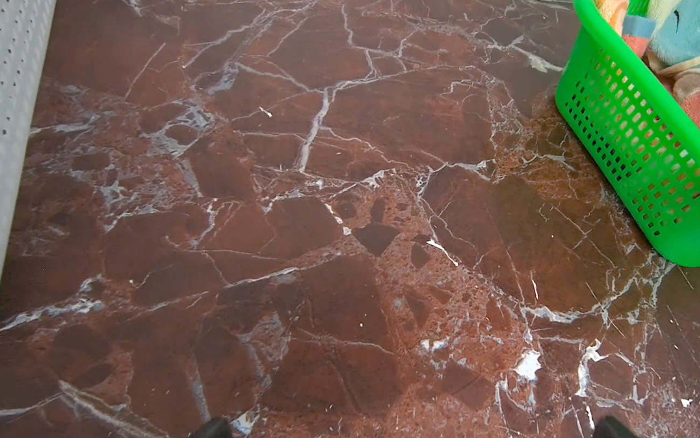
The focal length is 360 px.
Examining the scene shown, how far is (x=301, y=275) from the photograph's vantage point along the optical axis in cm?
24.2

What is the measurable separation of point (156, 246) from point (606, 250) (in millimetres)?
325

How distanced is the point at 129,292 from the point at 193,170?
83 millimetres

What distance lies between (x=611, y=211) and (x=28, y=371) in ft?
1.316

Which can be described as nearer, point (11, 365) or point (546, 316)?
point (11, 365)

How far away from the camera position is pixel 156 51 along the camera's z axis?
31.8 cm

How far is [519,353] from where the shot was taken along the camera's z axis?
0.739ft

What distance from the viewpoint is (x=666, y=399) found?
8.46 inches

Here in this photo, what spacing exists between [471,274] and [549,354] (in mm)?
73

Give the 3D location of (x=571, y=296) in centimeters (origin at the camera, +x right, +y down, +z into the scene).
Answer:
(16.5, 5.4, 24.6)

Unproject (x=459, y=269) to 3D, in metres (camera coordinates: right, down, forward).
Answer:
(0.079, 0.034, 0.250)

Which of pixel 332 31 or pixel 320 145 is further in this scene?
pixel 332 31

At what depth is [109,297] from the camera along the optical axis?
0.754 feet

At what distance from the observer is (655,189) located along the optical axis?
0.243 meters

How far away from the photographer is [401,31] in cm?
36.1

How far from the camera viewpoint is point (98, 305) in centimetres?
22.8

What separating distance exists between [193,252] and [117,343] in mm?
58

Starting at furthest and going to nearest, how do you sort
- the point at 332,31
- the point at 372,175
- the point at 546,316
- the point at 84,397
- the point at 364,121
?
the point at 332,31, the point at 364,121, the point at 372,175, the point at 546,316, the point at 84,397

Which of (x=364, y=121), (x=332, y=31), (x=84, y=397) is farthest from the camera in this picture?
(x=332, y=31)

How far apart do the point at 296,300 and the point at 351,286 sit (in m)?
0.035

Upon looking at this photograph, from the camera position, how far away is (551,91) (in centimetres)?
34.6

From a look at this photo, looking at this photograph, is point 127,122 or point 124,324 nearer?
point 124,324

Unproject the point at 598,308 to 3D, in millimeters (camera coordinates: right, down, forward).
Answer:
(185, 63, 243)
